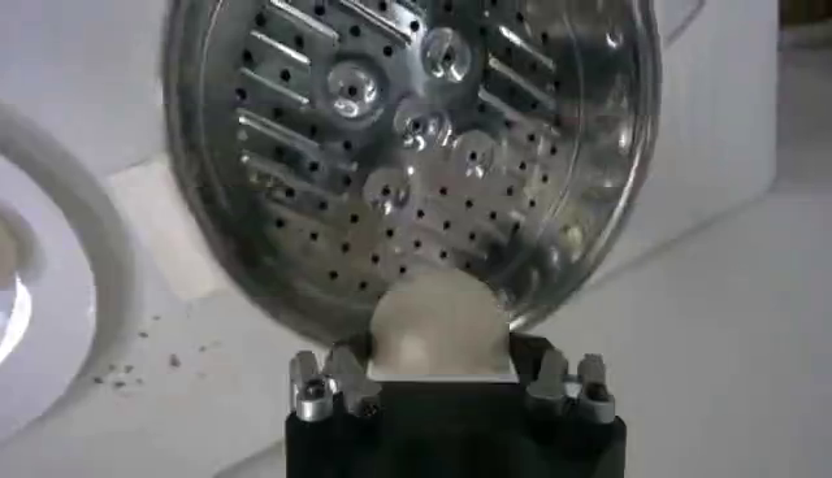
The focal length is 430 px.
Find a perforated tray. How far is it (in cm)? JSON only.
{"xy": [416, 143], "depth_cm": 31.9}
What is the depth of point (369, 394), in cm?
13.2
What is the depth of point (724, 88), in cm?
60.1
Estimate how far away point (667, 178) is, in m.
0.611
